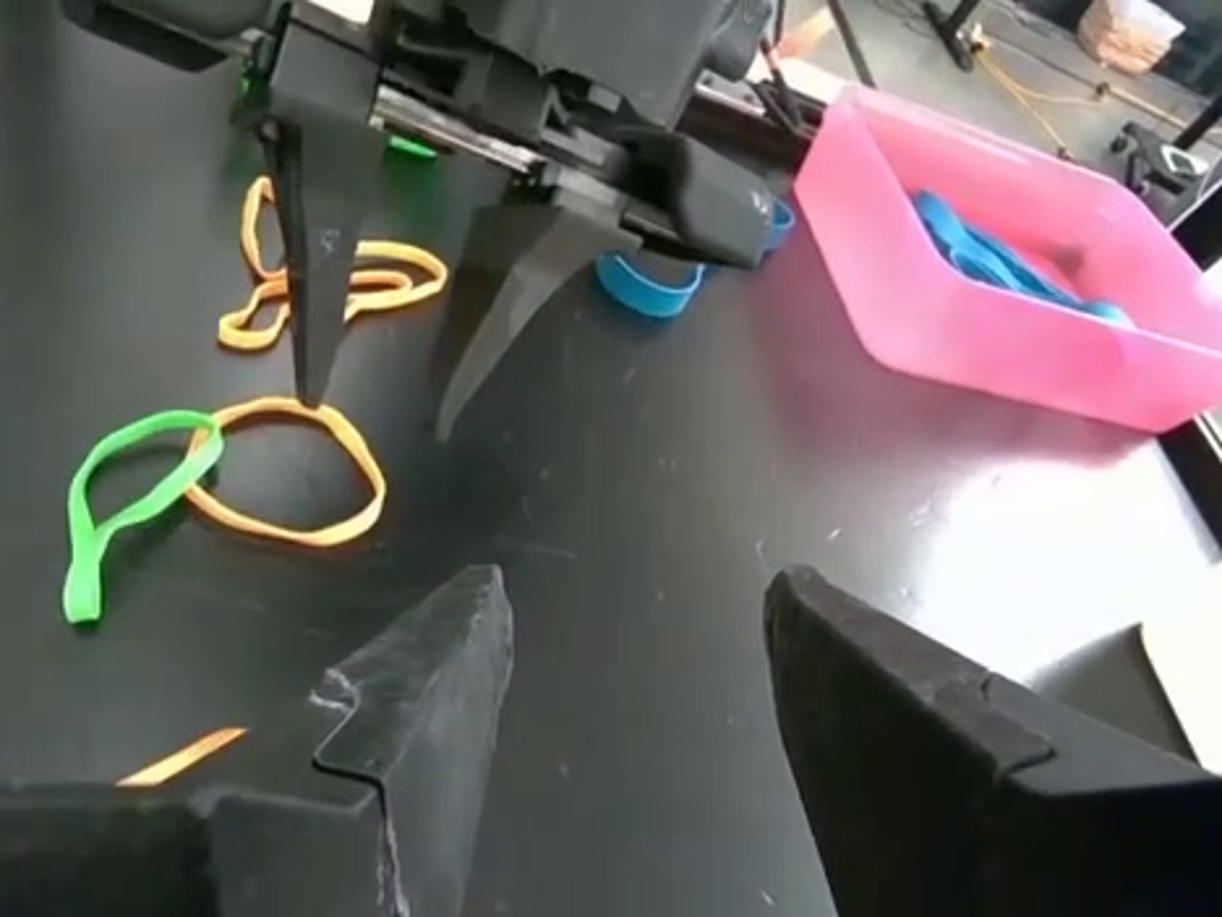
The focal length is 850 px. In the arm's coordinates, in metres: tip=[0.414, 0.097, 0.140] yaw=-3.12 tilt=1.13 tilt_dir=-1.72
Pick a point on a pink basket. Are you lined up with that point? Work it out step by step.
Pink basket: at (954, 330)
Spot straight below the gripper: (417, 910)
Offset right in the picture ~ 0.228 m
Offset up in the picture ~ 0.276 m
Picture right, in the arm's axes = (cos(yaw), sin(yaw)) = (cos(-3.12), sin(-3.12)) = (-1.000, -0.022)
Picture up, in the arm's axes = (-sin(yaw), cos(yaw)) = (0.022, -1.000)
Move = offset right * picture right + offset up * picture up = 0.228 * (-1.000, -0.022) + 0.276 * (0.022, -1.000) = (-0.222, -0.281) m
Target = tip + move = (0.414, 0.097) + (-0.222, -0.281) = (0.192, -0.184) m
Distance to move = sqrt((-0.222)**2 + (-0.281)**2) = 0.358 m
Lined up (within 0.02 m)? 0.358 >= 0.02, so no
